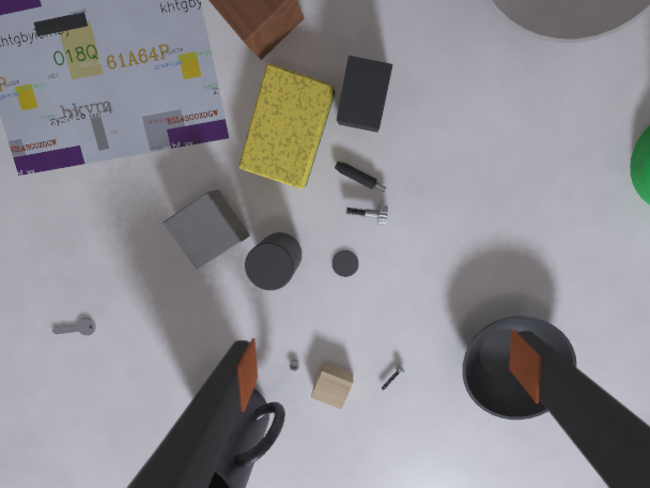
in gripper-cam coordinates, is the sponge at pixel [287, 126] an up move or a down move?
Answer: Up.
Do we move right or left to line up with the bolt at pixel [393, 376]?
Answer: Right.
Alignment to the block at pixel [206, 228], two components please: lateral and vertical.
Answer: 5.3 in to the left, 0.2 in up.
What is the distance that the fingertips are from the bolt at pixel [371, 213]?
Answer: Roughly 8.9 in.
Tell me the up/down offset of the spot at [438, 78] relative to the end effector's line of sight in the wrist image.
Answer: 5.2 in up.
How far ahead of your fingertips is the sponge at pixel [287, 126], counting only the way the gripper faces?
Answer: Roughly 8.5 in.
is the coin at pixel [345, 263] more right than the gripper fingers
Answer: No.
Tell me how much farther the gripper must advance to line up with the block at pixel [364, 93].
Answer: Roughly 7.8 in.
